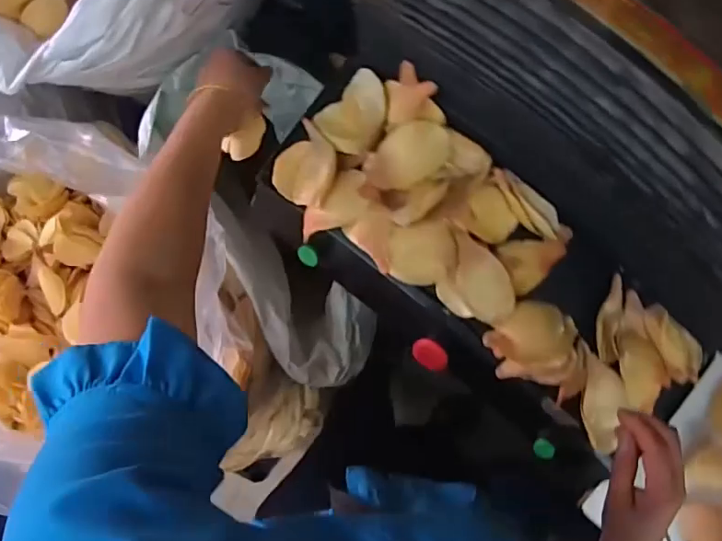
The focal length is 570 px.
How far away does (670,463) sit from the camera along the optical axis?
0.378 metres

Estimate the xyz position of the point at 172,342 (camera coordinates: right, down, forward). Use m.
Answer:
(-0.094, 0.036, 0.273)

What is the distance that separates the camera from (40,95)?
0.851 metres

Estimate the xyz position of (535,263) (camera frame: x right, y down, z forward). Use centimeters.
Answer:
(17.5, -1.0, 55.2)

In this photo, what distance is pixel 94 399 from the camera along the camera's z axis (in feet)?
0.791

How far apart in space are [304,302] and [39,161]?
0.426 meters

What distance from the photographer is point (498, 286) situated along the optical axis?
1.713ft

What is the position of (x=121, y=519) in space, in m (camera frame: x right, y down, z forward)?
(-0.080, 0.084, 0.166)

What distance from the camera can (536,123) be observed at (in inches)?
17.48

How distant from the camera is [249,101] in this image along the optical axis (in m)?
0.539

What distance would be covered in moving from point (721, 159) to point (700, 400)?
0.386 meters

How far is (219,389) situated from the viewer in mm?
288

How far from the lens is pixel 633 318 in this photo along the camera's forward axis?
540mm

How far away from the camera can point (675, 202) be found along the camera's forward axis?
372 mm

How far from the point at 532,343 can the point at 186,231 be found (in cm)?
33.4
